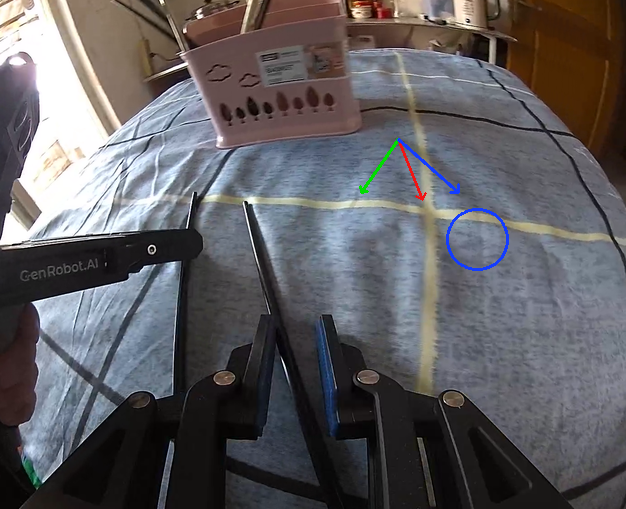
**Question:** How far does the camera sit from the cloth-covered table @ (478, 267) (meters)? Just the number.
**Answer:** 0.13

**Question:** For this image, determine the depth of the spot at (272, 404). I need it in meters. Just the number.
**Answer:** 0.11

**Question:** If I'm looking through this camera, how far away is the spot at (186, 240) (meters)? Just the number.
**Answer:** 0.15

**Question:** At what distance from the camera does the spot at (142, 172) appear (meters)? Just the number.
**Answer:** 0.26

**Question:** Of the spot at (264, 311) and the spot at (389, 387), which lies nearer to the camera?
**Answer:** spot at (389, 387)

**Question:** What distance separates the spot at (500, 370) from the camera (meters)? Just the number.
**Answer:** 0.10

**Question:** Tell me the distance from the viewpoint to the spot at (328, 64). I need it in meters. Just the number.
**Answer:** 0.19

